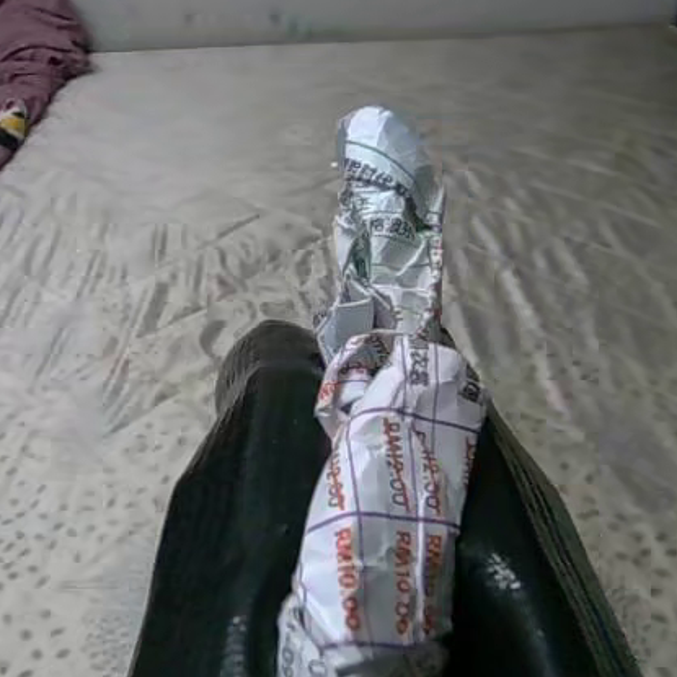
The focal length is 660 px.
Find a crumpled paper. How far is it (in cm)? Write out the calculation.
Location: (384, 464)
Endpoints: (318, 398), (483, 417)
Span in pixels = √((483 − 318)² + (417 − 398)²) = 166 px
Real span ≈ 1.6 cm
Depth = focal length × real span / span in pixels = 660 × 1.6 / 166 = 6.4 cm
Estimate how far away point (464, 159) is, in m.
0.93
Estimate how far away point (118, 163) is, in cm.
97.5
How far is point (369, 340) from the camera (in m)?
0.07
